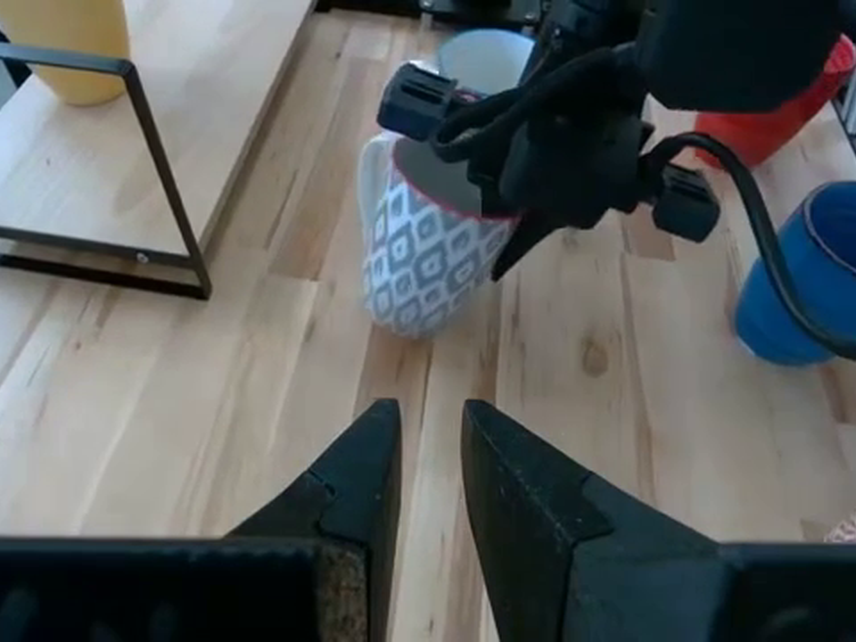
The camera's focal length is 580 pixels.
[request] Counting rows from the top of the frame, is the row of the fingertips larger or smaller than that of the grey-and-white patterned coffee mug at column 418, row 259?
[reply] Larger.
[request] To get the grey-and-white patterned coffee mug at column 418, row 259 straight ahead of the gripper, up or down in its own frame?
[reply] Down.
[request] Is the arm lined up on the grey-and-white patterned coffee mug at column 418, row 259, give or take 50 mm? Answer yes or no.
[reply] Yes.
